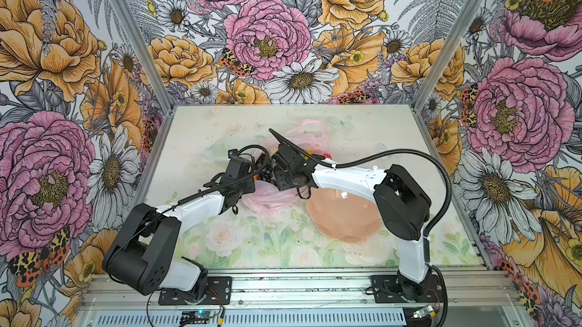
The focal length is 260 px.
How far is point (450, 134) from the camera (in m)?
1.055
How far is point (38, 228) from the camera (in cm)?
60.7
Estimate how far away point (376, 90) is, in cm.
122.7
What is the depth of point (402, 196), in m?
0.553
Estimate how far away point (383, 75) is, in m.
1.157
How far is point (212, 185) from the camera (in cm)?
67.1
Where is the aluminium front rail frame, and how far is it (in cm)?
(262, 293), 76.3 cm
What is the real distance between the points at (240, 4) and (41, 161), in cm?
73.1
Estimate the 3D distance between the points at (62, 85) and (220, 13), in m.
0.529
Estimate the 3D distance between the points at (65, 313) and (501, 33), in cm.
146.6
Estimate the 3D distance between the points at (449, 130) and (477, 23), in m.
0.400
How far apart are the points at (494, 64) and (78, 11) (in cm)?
125.0
